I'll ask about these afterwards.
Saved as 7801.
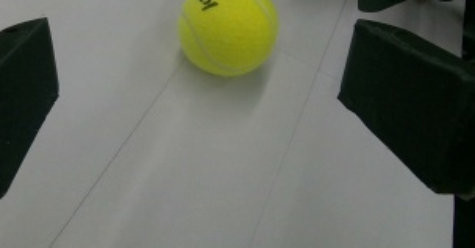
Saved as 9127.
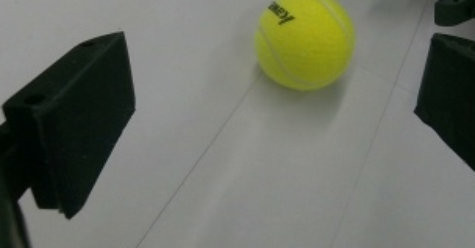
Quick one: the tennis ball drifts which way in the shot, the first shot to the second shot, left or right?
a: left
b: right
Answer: b
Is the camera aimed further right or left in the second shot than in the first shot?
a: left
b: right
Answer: a
